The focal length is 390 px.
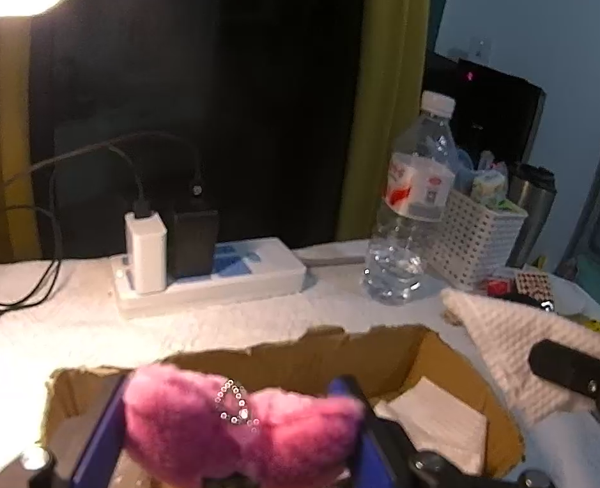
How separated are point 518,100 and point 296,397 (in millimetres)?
1882

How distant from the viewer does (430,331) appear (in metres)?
0.281

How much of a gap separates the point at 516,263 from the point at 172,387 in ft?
1.953

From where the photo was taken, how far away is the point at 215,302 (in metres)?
0.352

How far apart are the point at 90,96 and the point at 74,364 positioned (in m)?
0.571

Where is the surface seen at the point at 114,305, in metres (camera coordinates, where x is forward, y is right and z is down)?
(0.322, -0.166, 0.054)

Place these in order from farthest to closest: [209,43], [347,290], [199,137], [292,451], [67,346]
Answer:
[199,137], [209,43], [347,290], [67,346], [292,451]

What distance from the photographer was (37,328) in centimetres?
27.0

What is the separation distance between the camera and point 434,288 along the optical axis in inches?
18.73

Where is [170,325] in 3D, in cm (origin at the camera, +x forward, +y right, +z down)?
(31.7, -11.0, 7.0)

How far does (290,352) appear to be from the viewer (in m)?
0.233

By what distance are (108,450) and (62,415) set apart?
0.400 feet

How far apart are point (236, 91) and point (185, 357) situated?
77.4 centimetres

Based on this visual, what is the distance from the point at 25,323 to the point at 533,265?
222.3 centimetres

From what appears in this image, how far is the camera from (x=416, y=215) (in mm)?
371

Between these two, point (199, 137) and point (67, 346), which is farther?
point (199, 137)

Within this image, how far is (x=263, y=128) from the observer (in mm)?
946

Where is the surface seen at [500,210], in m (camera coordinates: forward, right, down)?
(0.443, 0.251, -0.046)

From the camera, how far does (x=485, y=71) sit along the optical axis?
1591mm

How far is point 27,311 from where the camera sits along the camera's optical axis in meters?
0.283

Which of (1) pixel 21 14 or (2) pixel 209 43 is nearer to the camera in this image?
(1) pixel 21 14

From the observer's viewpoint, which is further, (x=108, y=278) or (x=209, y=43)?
(x=209, y=43)

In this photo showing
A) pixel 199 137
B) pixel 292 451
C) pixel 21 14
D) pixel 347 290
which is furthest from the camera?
pixel 199 137
